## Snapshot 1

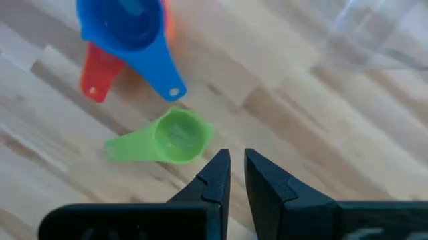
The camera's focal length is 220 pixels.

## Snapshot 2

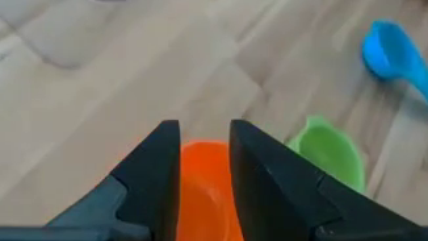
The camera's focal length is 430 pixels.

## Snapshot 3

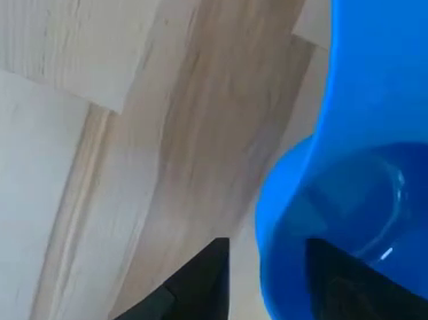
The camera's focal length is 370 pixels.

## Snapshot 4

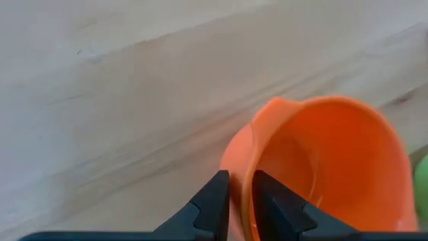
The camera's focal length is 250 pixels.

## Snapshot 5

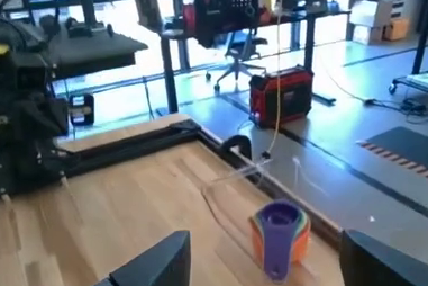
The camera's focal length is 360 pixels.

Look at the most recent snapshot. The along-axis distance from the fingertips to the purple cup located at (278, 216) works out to 14.7 inches.
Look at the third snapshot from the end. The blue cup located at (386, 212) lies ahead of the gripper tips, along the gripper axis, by 1.3 inches.
